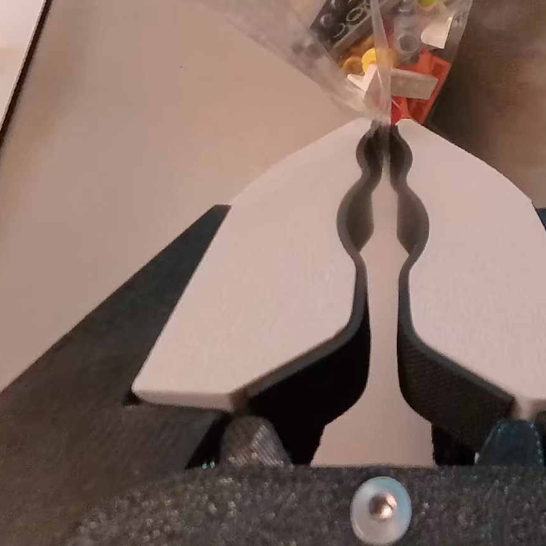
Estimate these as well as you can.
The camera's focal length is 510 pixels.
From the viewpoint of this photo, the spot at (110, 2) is 31.9 cm away.
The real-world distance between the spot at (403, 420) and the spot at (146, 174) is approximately 16.8 cm.
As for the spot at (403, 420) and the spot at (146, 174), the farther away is the spot at (146, 174).
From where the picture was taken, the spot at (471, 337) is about 7.0 cm away.
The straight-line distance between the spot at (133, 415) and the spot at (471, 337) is 4.4 cm.
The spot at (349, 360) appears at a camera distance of 7.4 cm.
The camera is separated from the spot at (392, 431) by 18.0 cm.
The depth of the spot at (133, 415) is 7.1 cm.
